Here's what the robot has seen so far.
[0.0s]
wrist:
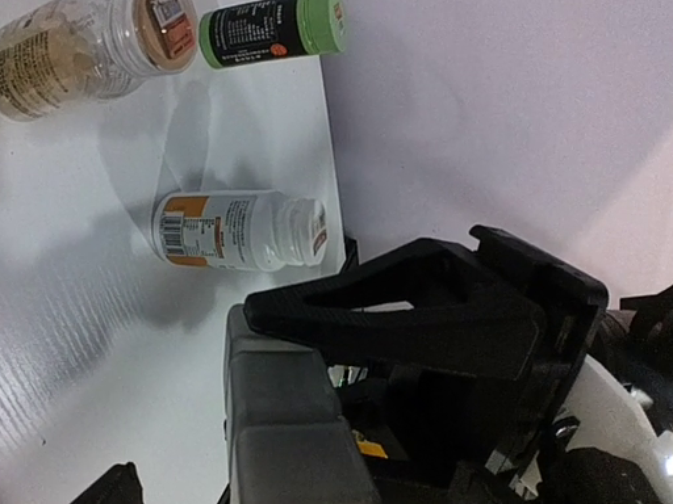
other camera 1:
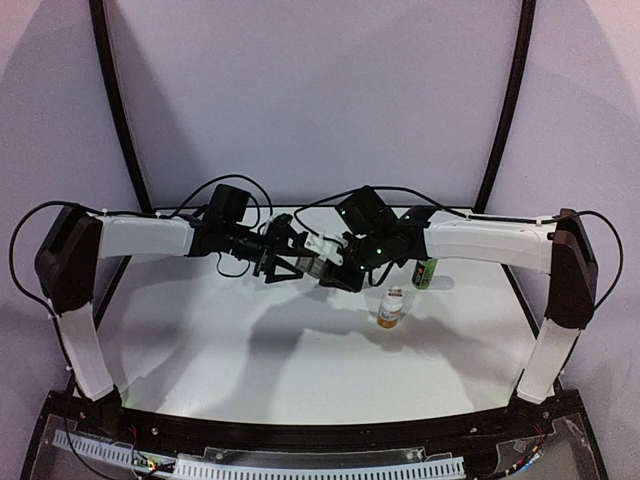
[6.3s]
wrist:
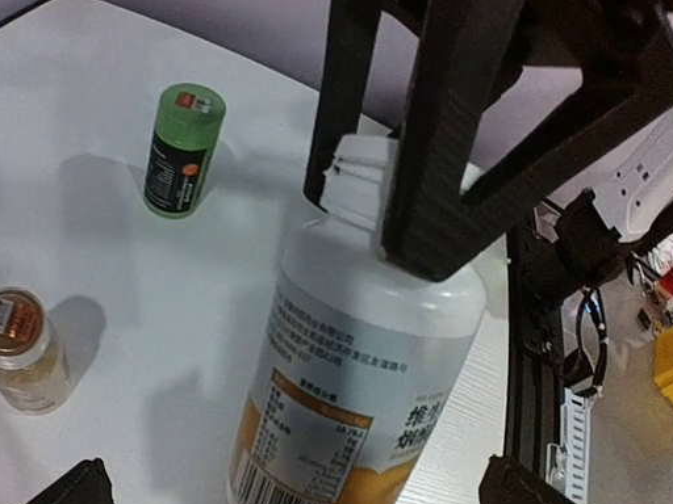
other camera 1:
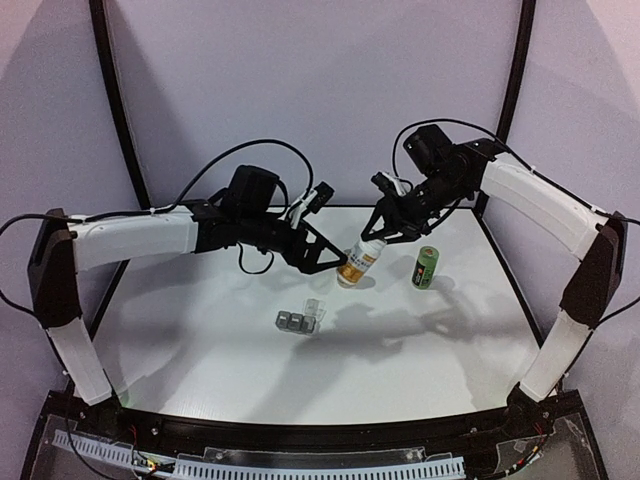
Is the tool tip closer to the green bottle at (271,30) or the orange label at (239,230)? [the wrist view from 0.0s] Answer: the orange label
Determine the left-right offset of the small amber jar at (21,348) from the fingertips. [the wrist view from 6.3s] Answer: left by 125 mm
